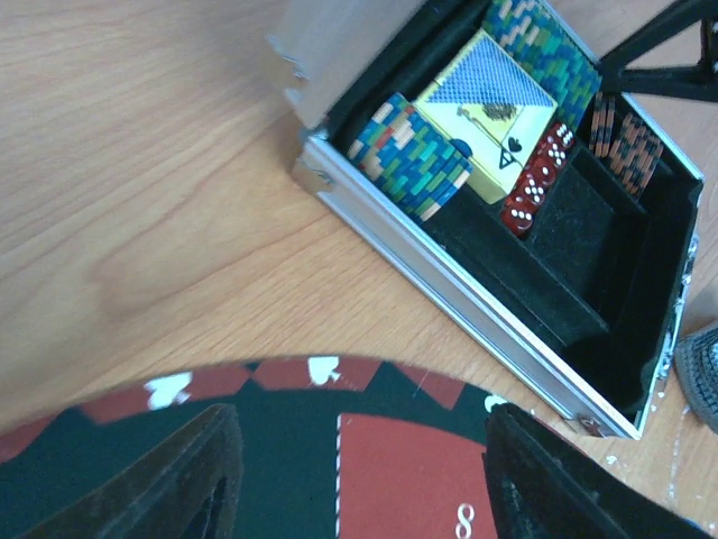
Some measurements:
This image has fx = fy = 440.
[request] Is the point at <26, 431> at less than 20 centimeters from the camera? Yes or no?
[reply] Yes
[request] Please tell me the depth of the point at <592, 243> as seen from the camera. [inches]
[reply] Roughly 10.7 inches
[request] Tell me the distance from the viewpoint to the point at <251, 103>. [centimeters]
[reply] Roughly 20.6 centimeters
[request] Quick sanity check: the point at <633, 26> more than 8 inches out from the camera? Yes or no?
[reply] Yes
